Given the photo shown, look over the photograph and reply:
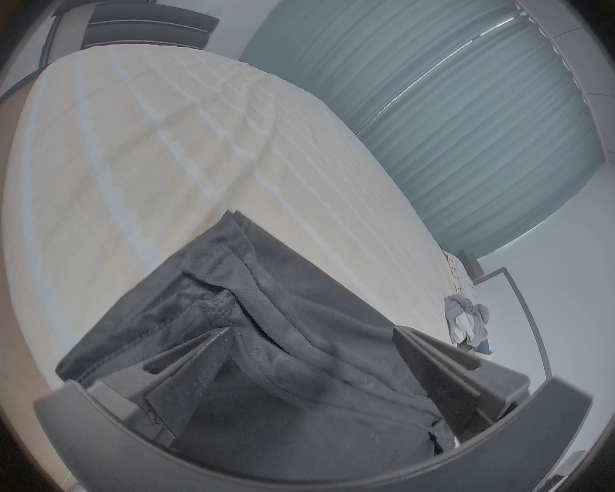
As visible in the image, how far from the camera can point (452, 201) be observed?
1227 millimetres

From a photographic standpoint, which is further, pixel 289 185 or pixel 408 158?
pixel 408 158

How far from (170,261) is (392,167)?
164.7 cm

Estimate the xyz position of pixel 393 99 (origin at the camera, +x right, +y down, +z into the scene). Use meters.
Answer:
(0.689, -1.180, 1.046)

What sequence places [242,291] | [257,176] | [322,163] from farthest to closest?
[322,163] > [257,176] > [242,291]

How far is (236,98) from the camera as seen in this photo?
0.27 meters

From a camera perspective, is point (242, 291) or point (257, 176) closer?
point (242, 291)

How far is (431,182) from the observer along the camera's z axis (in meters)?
1.25

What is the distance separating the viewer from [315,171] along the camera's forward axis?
1.020 ft

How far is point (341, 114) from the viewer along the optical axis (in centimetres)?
128.6

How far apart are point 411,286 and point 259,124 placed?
18.12 inches

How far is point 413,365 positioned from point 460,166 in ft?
5.64

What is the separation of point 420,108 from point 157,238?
67.87 inches

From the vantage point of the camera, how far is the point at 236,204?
0.16 metres

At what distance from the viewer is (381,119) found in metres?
1.18

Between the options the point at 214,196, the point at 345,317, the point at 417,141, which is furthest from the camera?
the point at 417,141

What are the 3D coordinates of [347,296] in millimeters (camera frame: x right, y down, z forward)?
(46, 57, 192)

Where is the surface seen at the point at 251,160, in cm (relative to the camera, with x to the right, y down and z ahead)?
(-7.3, -11.0, 20.6)

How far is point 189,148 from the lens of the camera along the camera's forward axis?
6.01 inches

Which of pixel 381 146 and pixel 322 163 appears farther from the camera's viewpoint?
pixel 381 146

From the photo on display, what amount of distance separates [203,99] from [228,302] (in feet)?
1.01

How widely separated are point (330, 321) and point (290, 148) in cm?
29.2

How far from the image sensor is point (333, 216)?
0.27 metres
